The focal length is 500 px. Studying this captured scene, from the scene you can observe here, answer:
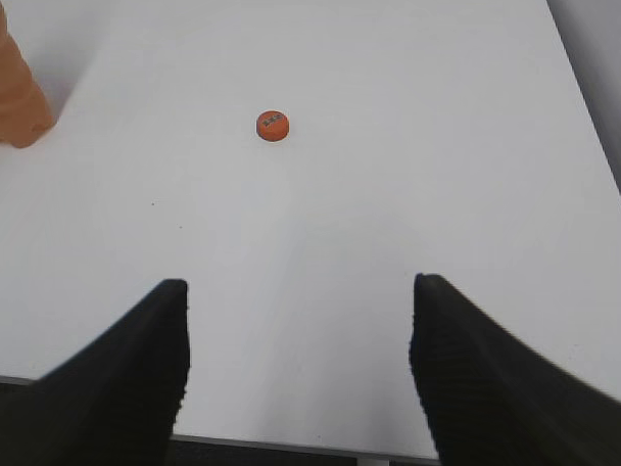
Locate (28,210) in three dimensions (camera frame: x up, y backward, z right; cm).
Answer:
(1.8, -39.5, -22.1)

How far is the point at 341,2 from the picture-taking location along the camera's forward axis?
0.581 metres

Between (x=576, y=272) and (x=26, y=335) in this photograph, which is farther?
(x=576, y=272)

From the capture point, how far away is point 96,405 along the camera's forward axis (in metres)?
0.072

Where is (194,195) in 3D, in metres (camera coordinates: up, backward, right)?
(0.031, -0.412, -0.096)

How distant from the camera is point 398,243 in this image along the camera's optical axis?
1.310 ft

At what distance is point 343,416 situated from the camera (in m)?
0.325

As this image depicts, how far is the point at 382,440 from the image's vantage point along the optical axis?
1.046 ft

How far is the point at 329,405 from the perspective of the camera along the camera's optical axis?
0.328m

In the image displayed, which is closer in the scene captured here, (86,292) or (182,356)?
(182,356)

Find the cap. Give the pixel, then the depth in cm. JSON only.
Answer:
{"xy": [273, 124], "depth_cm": 44.7}

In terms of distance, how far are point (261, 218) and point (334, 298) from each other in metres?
0.090

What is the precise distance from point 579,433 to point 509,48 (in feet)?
1.870

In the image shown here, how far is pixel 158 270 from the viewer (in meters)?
0.372

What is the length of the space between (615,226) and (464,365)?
1.327 feet

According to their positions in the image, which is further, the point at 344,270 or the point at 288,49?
the point at 288,49

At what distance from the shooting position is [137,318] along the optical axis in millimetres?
97

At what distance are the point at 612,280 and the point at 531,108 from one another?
0.629 ft
